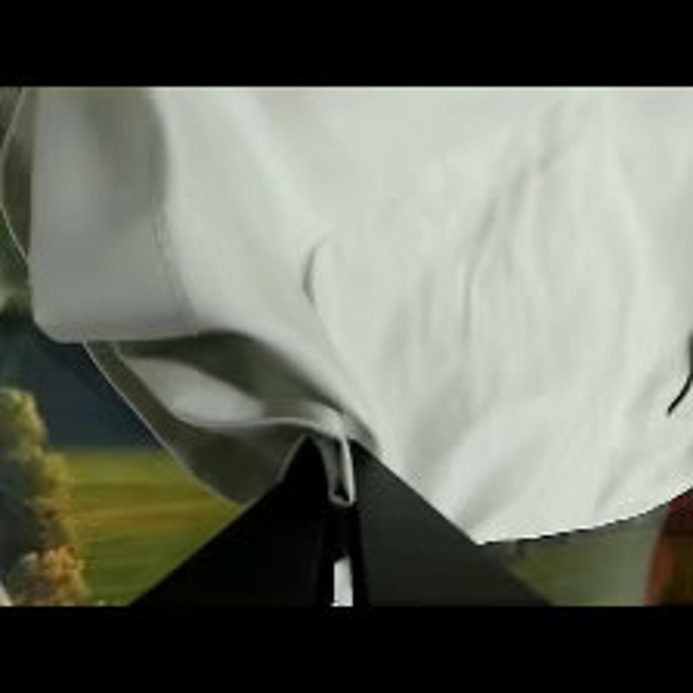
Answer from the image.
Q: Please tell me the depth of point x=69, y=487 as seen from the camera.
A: 0.218 meters
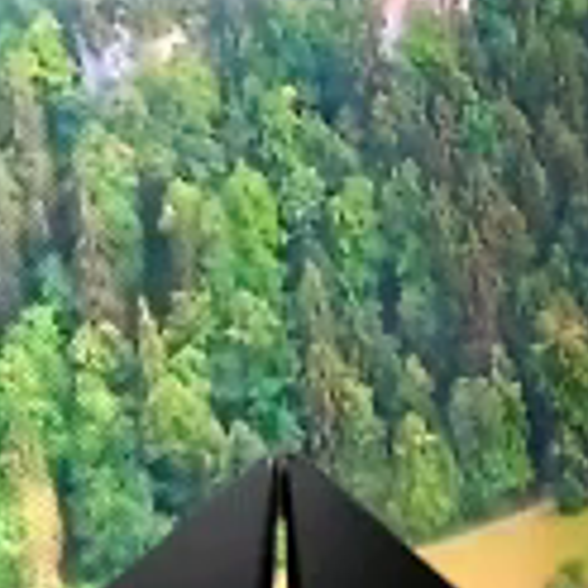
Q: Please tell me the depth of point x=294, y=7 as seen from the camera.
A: 0.394 meters
